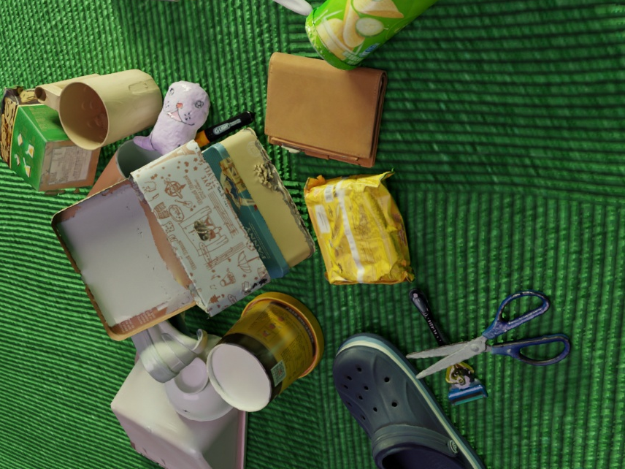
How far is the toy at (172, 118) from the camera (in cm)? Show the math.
Edge pixels: (196, 83), (149, 150)
True size ≈ 10.1 cm
Size in the image = √((196 − 149)² + (150 − 83)²) = 82 px
Focal length ≈ 670 px
Distance from the camera = focal length × true size ÷ size in the image = 670 × 10.1 ÷ 82 = 82.5 cm
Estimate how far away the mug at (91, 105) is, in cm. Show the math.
Edge pixels: (40, 102), (152, 77)
True size ≈ 14.4 cm
Size in the image = √((152 − 40)² + (102 − 77)²) = 115 px
Distance from the camera = focal length × true size ÷ size in the image = 670 × 14.4 ÷ 115 = 83.9 cm
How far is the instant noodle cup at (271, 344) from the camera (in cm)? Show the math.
Edge pixels: (308, 309), (221, 397)
True size ≈ 15.4 cm
Size in the image = √((308 − 221)² + (397 − 309)²) = 124 px
Distance from the camera = focal length × true size ÷ size in the image = 670 × 15.4 ÷ 124 = 83.2 cm
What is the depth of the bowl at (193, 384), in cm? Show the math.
Edge pixels: (185, 366), (216, 419)
True size ≈ 8.2 cm
Size in the image = √((216 − 185)² + (419 − 366)²) = 61 px
Distance from the camera = focal length × true size ÷ size in the image = 670 × 8.2 ÷ 61 = 90.1 cm
